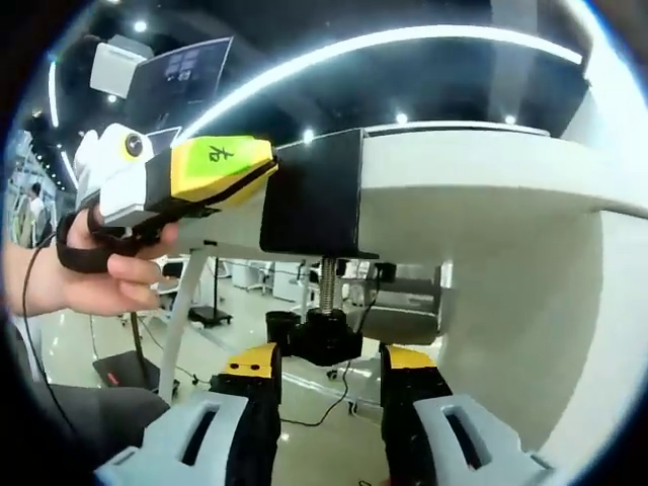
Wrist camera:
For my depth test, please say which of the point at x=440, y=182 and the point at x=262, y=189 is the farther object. the point at x=262, y=189
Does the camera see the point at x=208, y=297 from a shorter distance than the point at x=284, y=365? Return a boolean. false
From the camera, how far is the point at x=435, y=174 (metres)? 0.066 meters
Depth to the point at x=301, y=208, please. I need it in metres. 0.086 meters
